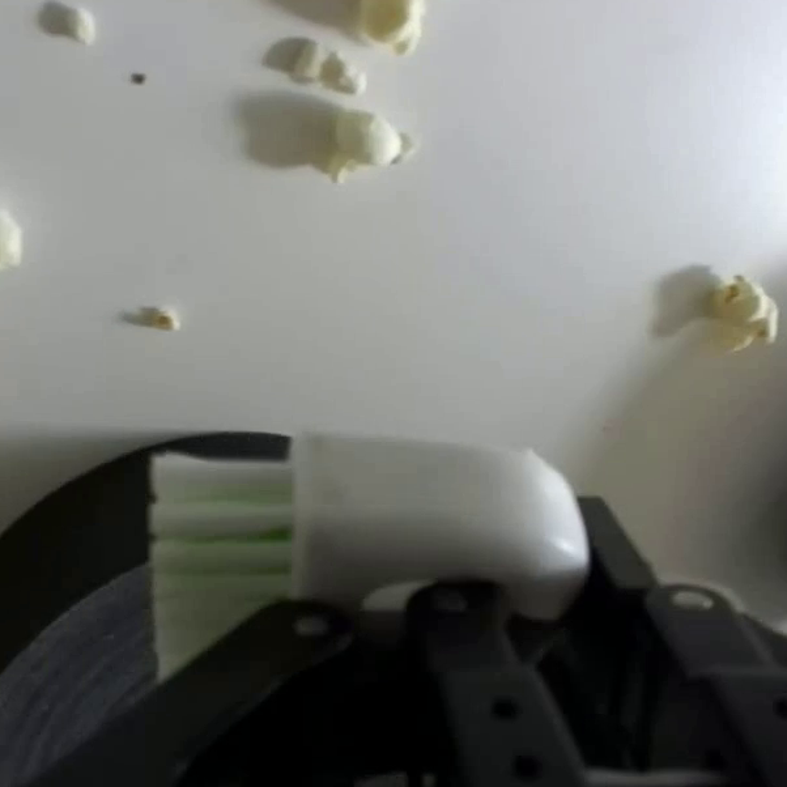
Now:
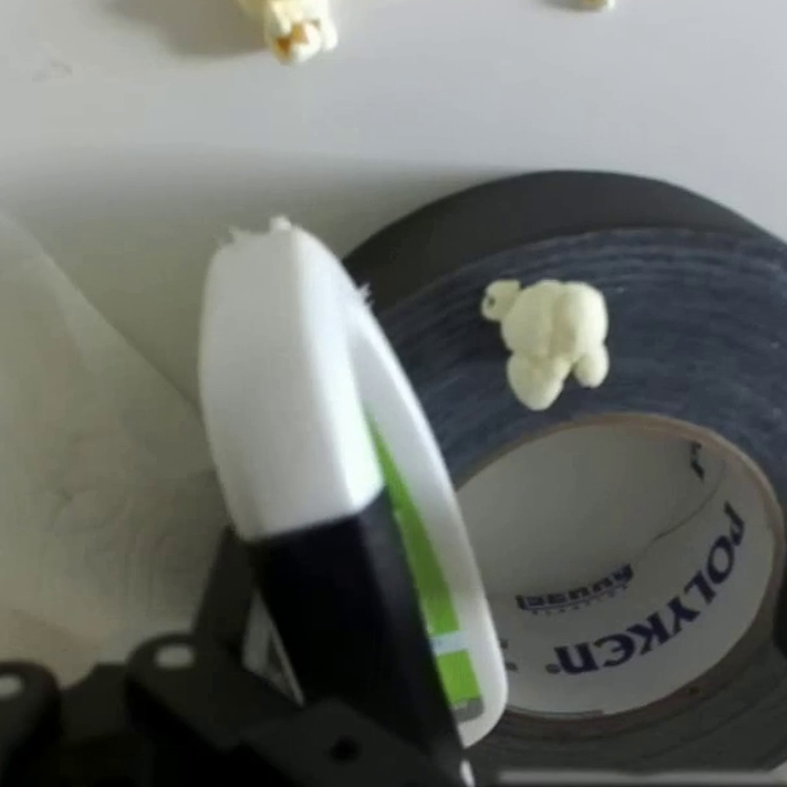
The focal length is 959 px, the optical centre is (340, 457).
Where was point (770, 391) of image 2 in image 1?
hidden
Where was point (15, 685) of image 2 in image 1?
on the gripper
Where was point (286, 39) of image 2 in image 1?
out of view
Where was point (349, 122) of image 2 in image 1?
out of view
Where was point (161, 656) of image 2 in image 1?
on the gripper
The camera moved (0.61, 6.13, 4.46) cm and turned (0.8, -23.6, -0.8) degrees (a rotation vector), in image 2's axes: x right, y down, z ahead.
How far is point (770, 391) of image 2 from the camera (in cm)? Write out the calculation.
Same point in image 1: hidden, so can't triangulate
Estimated depth ≈ 18.5 cm
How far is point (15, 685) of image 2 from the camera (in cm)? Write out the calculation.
Same point in image 1: it moves with the camera, so can't triangulate
Estimated depth ≈ 10.7 cm
